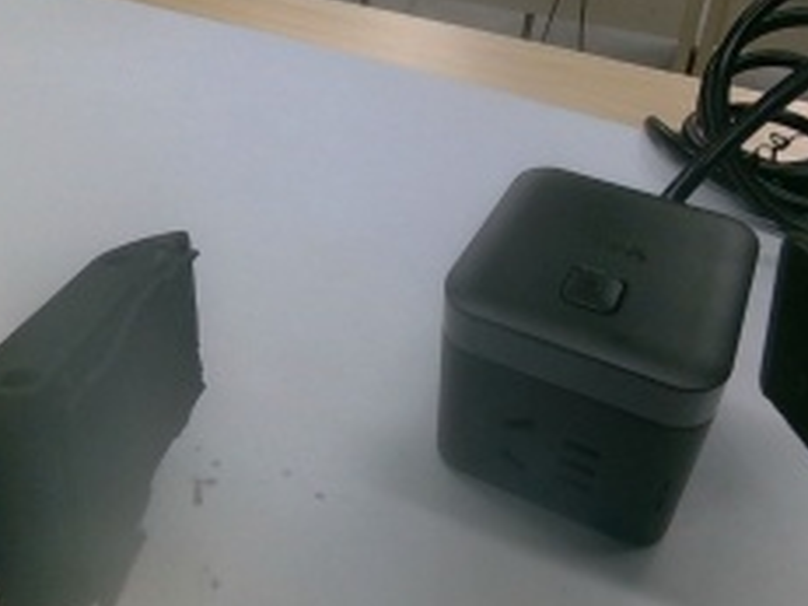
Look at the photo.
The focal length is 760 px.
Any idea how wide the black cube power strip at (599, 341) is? Approx. 5.7 centimetres
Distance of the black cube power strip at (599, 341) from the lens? Approx. 14.9 centimetres
